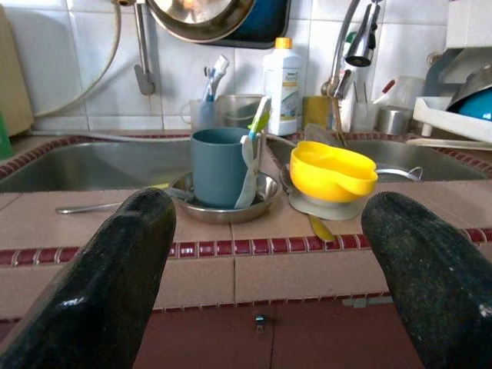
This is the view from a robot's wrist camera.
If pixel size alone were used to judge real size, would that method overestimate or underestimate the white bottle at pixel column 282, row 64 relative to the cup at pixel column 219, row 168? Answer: underestimate
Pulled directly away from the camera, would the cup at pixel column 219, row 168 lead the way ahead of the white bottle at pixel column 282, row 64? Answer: no
